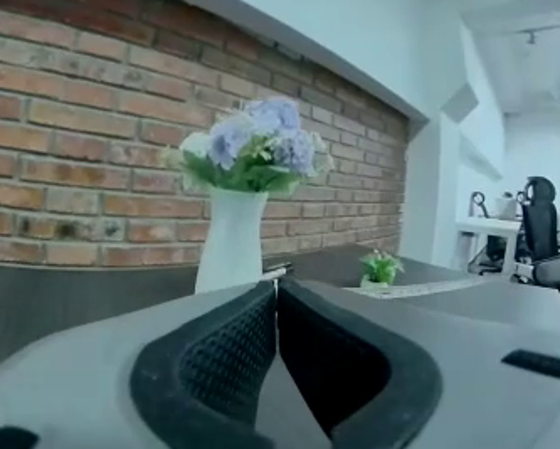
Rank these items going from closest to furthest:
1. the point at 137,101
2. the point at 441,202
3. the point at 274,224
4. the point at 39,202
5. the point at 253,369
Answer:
the point at 253,369, the point at 39,202, the point at 137,101, the point at 274,224, the point at 441,202

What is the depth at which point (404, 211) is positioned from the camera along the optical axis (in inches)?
54.99

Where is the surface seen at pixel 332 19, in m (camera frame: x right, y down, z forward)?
(0.178, -0.631, 0.619)

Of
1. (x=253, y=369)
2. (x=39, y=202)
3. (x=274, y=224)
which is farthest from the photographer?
(x=274, y=224)

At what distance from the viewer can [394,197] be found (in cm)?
130.1

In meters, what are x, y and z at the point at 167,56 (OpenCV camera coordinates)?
(-0.273, -0.391, 0.480)

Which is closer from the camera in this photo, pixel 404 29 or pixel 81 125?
pixel 81 125

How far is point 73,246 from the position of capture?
1.514 ft

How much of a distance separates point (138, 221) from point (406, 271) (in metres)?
0.764

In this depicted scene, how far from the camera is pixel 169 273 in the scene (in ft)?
1.891

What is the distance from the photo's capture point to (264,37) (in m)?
0.625

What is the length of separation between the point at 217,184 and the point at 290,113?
0.125 meters

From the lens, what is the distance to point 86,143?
429 millimetres

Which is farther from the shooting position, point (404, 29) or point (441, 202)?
point (441, 202)

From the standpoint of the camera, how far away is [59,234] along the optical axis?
0.438m

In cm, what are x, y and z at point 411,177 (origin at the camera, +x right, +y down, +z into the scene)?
(74.6, -23.9, 134.5)

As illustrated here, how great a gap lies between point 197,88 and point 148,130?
0.548 feet

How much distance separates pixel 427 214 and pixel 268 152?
4.435 ft

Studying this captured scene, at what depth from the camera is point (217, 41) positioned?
1.790 ft

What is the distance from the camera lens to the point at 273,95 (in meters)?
0.698

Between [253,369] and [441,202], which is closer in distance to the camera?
[253,369]

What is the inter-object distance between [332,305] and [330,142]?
88.8 cm

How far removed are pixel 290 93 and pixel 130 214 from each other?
1.941 ft
